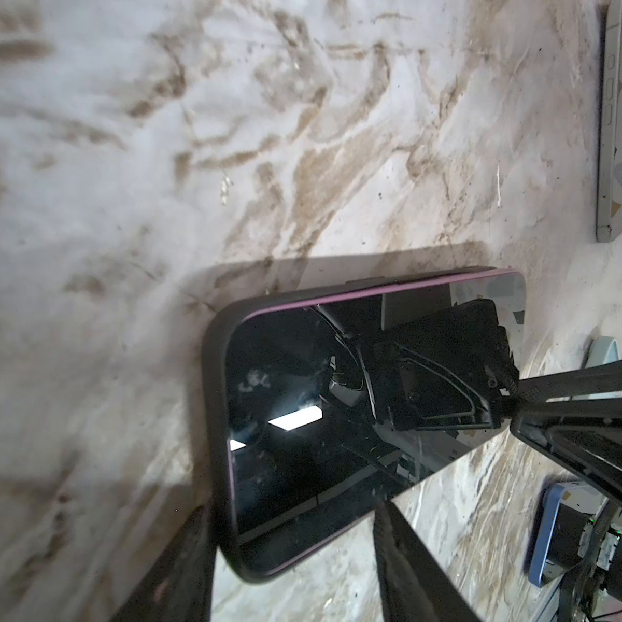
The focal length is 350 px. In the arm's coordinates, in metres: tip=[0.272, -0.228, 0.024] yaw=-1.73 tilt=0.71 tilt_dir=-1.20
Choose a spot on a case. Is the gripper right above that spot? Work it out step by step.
Case: at (215, 421)
Spot straight below the gripper: (282, 520)
Error right in the image ~ -0.017 m
Error up in the image ~ 0.030 m
Image right, in the arm's axes = (cos(yaw), sin(yaw)) = (cos(-1.73), sin(-1.73)) = (-0.159, -0.987)
Image up, in the arm's axes = (-sin(yaw), cos(yaw)) = (0.987, -0.159)
Move = error right * image right + error up * image up = -0.017 * (-0.159, -0.987) + 0.030 * (0.987, -0.159) = (0.032, 0.012) m
New position = tip + move = (0.272, -0.228) + (0.032, 0.012) = (0.304, -0.216) m
Length of the move = sqrt(0.032**2 + 0.012**2) = 0.034 m
Lined up (within 0.02 m)? 0.034 >= 0.02, so no
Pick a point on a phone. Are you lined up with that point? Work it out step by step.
Phone: at (342, 431)
Spot straight below the gripper: (282, 520)
Error right in the image ~ 0.022 m
Error up in the image ~ 0.019 m
Image right, in the arm's axes = (cos(yaw), sin(yaw)) = (cos(-1.73), sin(-1.73)) = (-0.159, -0.987)
Image up, in the arm's axes = (-sin(yaw), cos(yaw)) = (0.987, -0.159)
Move = error right * image right + error up * image up = 0.022 * (-0.159, -0.987) + 0.019 * (0.987, -0.159) = (0.015, -0.025) m
New position = tip + move = (0.272, -0.228) + (0.015, -0.025) = (0.287, -0.253) m
Length of the move = sqrt(0.015**2 + (-0.025)**2) = 0.029 m
Lined up (within 0.02 m)? 0.029 >= 0.02, so no
